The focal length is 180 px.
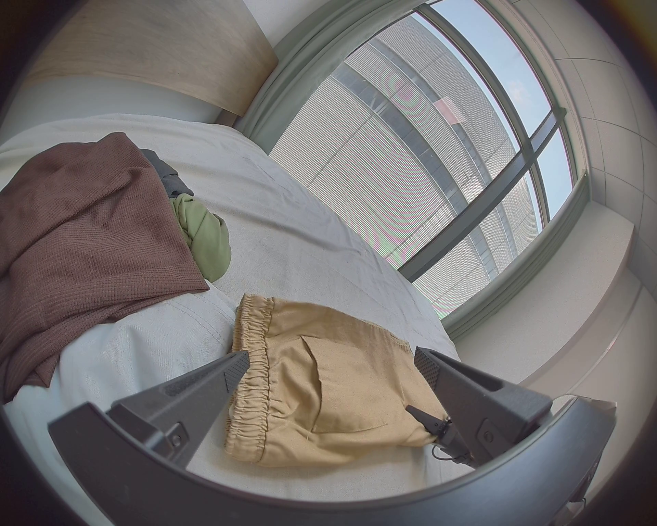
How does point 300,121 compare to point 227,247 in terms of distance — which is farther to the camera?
point 300,121

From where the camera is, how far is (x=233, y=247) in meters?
0.265

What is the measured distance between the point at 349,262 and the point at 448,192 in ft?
3.620

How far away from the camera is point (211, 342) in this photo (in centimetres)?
13.2

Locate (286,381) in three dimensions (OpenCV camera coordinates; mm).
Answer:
(-39, 111, 147)

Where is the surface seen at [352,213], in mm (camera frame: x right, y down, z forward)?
(166, -344, 1171)

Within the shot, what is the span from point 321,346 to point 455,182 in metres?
1.470

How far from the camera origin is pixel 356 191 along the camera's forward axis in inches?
43.33

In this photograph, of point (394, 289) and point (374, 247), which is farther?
point (374, 247)

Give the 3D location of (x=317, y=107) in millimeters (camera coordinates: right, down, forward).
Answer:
(-68, -933, 847)

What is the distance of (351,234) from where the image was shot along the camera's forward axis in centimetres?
94.5

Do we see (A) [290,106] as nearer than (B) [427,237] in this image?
Yes

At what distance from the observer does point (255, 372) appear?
0.131 metres

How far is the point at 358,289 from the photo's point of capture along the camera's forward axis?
0.493 m

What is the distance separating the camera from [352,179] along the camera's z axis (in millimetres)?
1066

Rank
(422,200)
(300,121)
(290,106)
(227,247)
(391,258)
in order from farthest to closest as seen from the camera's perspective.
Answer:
(391,258) > (422,200) > (300,121) > (290,106) > (227,247)

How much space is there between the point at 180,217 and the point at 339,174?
41.38 inches

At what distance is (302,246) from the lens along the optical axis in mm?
429

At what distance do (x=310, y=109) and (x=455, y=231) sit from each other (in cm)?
131.6

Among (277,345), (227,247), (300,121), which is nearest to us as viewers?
(277,345)

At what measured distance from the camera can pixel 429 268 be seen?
1.311 meters

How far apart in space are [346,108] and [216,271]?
1.177 meters

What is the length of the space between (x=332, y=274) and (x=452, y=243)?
1215 millimetres
